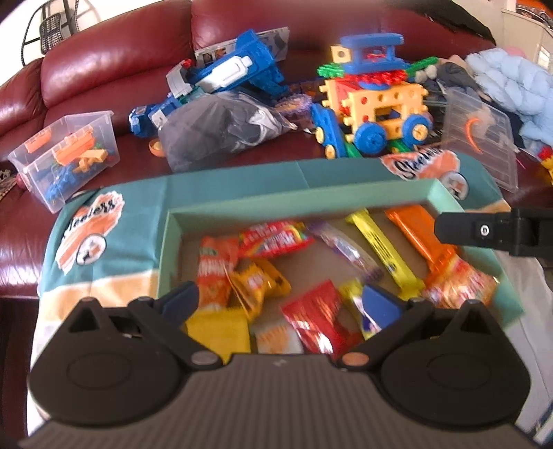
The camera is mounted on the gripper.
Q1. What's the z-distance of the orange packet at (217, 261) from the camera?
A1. I'd estimate 28.9 cm.

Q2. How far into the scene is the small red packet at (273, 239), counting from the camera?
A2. Somewhere near 29.2 cm.

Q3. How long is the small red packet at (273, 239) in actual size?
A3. It measures roughly 7.7 cm.

